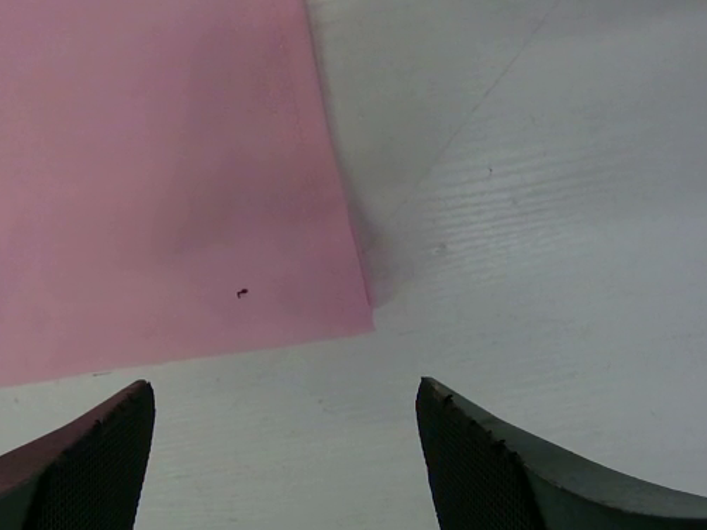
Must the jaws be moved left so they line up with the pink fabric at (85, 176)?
yes
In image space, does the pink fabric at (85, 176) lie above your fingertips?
yes
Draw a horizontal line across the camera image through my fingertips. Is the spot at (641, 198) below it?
no
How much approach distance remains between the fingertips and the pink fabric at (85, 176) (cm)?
8.4
